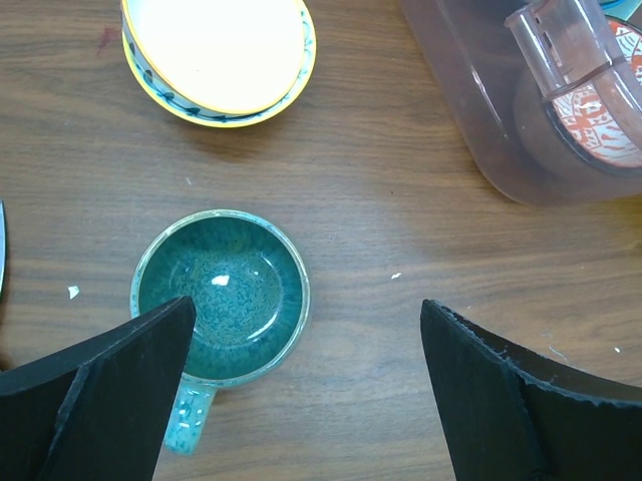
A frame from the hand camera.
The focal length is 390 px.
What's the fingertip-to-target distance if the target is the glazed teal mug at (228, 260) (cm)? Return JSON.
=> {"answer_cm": 14.2}
